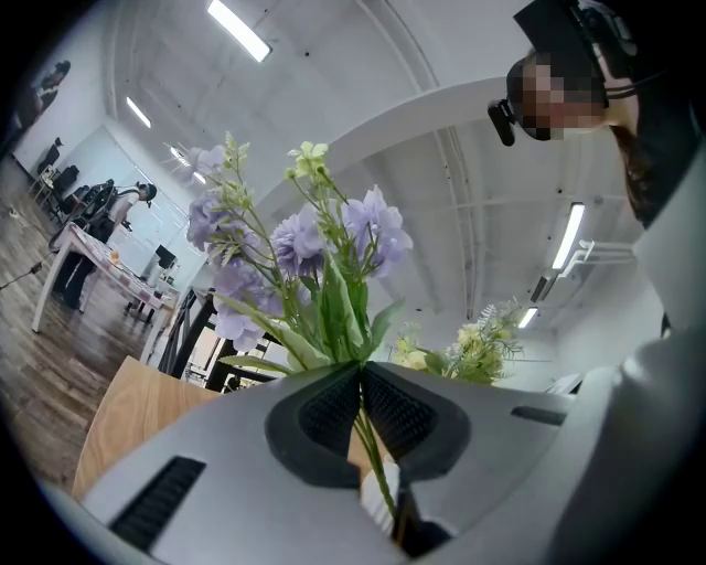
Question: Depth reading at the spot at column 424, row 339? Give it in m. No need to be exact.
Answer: Close to 5.4 meters.

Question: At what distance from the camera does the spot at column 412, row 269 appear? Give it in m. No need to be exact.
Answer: That's 4.1 meters.

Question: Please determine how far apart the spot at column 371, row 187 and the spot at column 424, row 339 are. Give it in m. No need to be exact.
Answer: Roughly 5.0 meters.

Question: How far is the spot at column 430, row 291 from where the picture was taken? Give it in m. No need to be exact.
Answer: The depth is 4.6 meters.

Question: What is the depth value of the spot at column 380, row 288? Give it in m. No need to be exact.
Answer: Depth: 5.4 meters.

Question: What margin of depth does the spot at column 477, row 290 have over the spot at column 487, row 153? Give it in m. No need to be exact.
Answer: 2.3 meters farther.

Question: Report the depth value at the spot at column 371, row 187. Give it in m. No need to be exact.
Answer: The camera is 2.6 meters from the spot at column 371, row 187.

